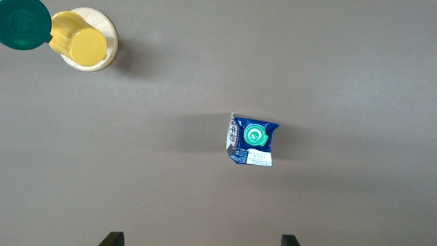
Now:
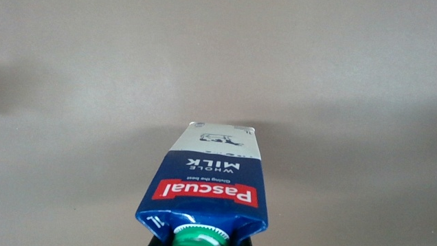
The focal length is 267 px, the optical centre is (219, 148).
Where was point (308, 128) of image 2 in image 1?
[366, 118]
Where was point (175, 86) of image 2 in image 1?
[276, 76]
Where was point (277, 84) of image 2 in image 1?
[348, 83]
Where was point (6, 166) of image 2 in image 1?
[141, 119]
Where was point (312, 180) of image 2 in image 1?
[363, 156]
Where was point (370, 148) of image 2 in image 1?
[408, 137]
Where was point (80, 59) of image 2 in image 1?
[211, 48]
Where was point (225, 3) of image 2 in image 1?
[320, 21]
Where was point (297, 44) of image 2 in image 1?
[367, 56]
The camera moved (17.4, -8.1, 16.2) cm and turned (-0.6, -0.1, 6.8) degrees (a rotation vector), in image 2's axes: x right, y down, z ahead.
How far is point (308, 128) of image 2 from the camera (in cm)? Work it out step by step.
In image 1: (366, 118)
Lens distortion: small
Without the rotation = (366, 118) rotated by (0.6, 0.1, -6.8) degrees = (362, 98)
Shift in x = 362 - 308 = 54 px
Pixels from centre = 362 - 219 = 143 px
Depth = (focal length * move right - pixels from centre * move ahead) / shift = (267 * 17.4 - 143 * 16.2) / 54 = (4645.8 - 2316.6) / 54 = 2329.2 / 54 = 43.1 cm
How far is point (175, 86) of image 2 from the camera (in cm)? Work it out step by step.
In image 1: (276, 76)
Lens distortion: small
Without the rotation = (276, 76) rotated by (0.6, 0.1, -6.8) degrees = (268, 67)
Shift in x = 268 - 175 = 93 px
Pixels from centre = 268 - 219 = 49 px
Depth = (focal length * move right - pixels from centre * move ahead) / shift = (267 * 17.4 - 49 * 16.2) / 93 = (4645.8 - 793.8) / 93 = 3852 / 93 = 41.4 cm
